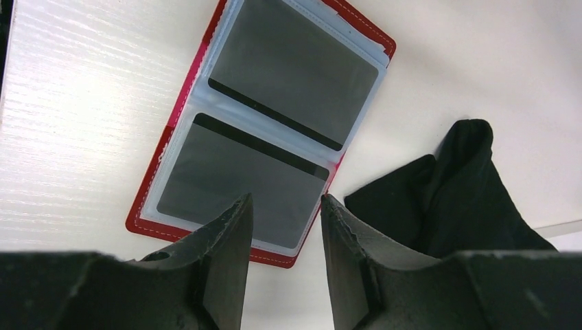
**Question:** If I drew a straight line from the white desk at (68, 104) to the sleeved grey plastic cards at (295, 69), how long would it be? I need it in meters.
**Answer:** 0.107 m

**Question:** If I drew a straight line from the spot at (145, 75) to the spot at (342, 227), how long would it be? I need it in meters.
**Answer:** 0.114 m

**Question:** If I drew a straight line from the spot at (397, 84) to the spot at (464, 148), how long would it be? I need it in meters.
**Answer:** 0.074 m

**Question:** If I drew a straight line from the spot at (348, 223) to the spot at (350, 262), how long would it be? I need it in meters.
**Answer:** 0.027 m

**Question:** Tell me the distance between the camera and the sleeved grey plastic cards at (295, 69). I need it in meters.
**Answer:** 0.157 m

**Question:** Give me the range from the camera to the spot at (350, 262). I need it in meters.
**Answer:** 0.076 m

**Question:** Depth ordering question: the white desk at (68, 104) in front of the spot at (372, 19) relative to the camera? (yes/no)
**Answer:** Yes

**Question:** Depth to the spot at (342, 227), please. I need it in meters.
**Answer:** 0.097 m

